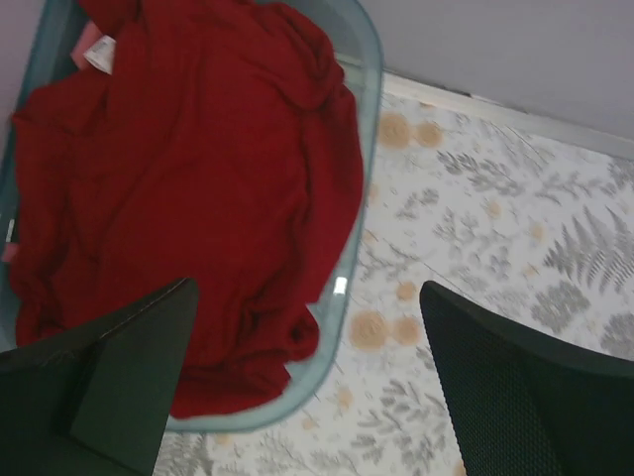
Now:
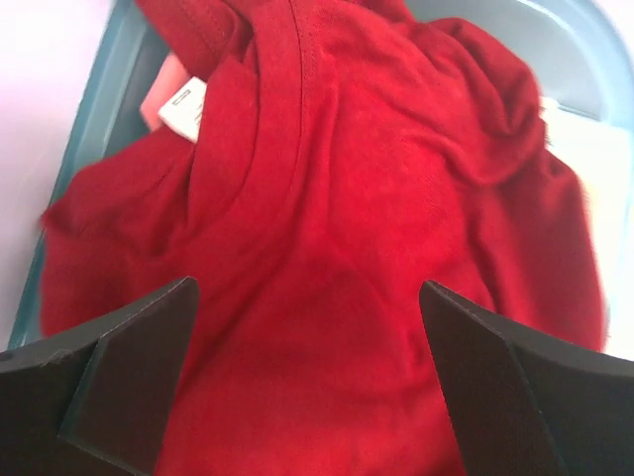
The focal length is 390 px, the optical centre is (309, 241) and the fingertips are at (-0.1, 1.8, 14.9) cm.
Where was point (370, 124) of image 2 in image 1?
[223, 66]
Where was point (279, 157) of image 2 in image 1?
[163, 84]
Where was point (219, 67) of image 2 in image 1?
[122, 30]
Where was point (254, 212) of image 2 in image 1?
[147, 117]
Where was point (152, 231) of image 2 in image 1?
[83, 125]
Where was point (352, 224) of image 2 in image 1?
[213, 126]
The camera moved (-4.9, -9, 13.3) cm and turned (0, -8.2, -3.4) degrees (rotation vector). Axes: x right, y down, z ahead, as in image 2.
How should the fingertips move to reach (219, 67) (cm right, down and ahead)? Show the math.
Same point in image 1: (122, 30)
Lens distortion: small, but the point shifts too little to triangulate reliably
Depth ~ 17.5 cm
Right of the camera = (x - centre x) * depth / focal length = (219 - 309) * 17.5 / 390 = -4.0 cm
Down from the camera = (y - centre y) * depth / focal length = (67 - 241) * 17.5 / 390 = -7.8 cm
Offset = (right, down, depth) - fingertips = (-4.0, -7.8, 17.5) - (-0.1, 1.8, 14.9) = (-3.9, -9.6, 2.6) cm
Would the fingertips close on that exact spot? no
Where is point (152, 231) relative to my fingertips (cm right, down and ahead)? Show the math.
Same point in image 1: (83, 125)
Lens distortion: small
Corrected for the turn = (83, 125) rotated by (0, 8.2, 3.4) degrees = (159, 122)
Disparity in y = 122 - 231 = -109 px
Pixels from centre = 122 - 241 = -119 px
Depth = (focal length * move down - pixels from centre * move ahead) / disparity = (390 * (-9) - (-119) * 13.3) / (-109) = (-3510 - (-1582.7)) / (-109) = -1927.3 / (-109) = 17.7 cm
Right of the camera = (x - centre x) * depth / focal length = (152 - 309) * 17.7 / 390 = -7.1 cm
Down from the camera = (y - centre y) * depth / focal length = (231 - 241) * 17.7 / 390 = -0.5 cm
Offset = (right, down, depth) - fingertips = (-7.1, -0.5, 17.7) - (-0.1, 1.8, 14.9) = (-7.0, -2.3, 2.8) cm
Would the fingertips close on that exact spot? no
